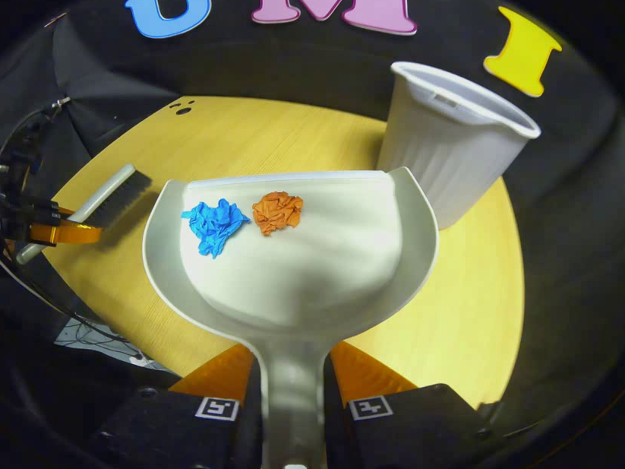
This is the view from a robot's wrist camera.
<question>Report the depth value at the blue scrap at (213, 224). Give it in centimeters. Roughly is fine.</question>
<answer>18cm.</answer>
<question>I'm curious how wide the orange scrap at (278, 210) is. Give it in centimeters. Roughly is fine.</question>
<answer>Around 4cm, I'd say.</answer>
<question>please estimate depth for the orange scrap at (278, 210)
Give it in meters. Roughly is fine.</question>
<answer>About 0.18m.</answer>
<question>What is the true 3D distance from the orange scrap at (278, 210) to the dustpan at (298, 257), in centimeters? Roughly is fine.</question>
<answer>4cm</answer>
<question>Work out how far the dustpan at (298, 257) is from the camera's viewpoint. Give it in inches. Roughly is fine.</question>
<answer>It's roughly 7in from the lens.</answer>
